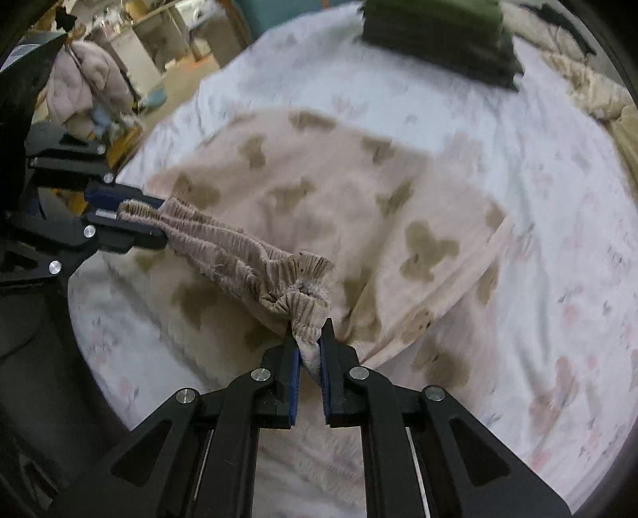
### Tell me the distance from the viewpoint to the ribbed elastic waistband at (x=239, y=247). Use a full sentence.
From where the picture was taken, the ribbed elastic waistband at (x=239, y=247) is about 146 mm away.

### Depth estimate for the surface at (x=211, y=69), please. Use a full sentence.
Seen from the camera, the surface at (x=211, y=69) lies at a depth of 1470 mm.

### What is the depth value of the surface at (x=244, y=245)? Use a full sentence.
The camera sees the surface at (x=244, y=245) at a depth of 145 mm.

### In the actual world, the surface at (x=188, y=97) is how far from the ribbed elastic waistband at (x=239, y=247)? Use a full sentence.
Measured point to point, the surface at (x=188, y=97) and the ribbed elastic waistband at (x=239, y=247) are 1932 mm apart.

